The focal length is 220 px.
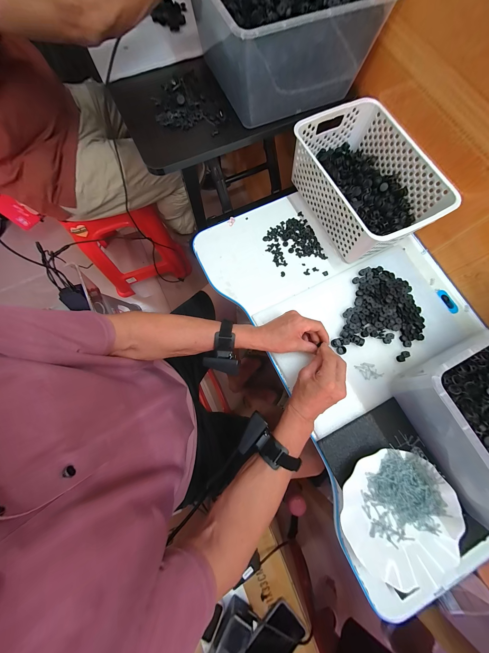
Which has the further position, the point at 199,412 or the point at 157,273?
the point at 157,273

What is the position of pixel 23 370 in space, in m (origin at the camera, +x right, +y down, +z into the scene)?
(-0.209, 0.042, 0.207)

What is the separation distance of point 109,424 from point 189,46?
0.807 metres

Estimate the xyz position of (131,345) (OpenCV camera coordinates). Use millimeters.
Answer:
(-185, 31, 357)

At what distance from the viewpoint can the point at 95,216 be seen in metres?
0.715

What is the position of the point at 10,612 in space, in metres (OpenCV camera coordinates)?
(-0.143, 0.174, 0.133)

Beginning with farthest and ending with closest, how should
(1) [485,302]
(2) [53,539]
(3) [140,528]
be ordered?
(1) [485,302] > (3) [140,528] > (2) [53,539]

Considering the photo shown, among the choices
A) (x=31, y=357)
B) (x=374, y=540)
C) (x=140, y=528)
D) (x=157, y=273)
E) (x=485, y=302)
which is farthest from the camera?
(x=157, y=273)

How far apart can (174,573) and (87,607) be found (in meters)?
0.102

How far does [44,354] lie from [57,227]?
64.18 inches

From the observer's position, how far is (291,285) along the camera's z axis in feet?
1.574

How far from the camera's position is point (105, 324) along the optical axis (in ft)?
1.046

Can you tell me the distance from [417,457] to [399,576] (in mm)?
173

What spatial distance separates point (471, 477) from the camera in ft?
1.129

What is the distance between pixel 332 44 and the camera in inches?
14.63

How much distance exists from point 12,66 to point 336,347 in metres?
0.902

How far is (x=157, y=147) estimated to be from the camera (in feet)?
1.502

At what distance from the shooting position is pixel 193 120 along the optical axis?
46.4cm

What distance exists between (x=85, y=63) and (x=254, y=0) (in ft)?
2.517

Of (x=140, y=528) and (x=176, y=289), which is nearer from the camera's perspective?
(x=140, y=528)

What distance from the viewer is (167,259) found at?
1044mm

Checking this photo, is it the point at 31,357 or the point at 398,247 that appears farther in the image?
the point at 398,247

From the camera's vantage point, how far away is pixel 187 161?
0.436 meters
